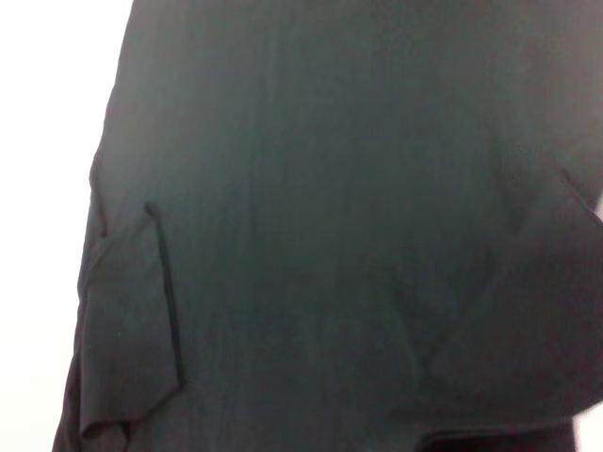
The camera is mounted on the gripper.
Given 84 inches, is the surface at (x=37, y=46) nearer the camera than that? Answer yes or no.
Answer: yes
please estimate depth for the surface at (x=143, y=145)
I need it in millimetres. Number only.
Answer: 547
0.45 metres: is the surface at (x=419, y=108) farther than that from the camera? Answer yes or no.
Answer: no
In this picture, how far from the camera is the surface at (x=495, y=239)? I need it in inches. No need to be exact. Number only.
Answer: 11
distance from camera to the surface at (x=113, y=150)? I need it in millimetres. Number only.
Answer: 592
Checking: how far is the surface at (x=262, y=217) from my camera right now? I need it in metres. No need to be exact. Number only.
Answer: 0.39
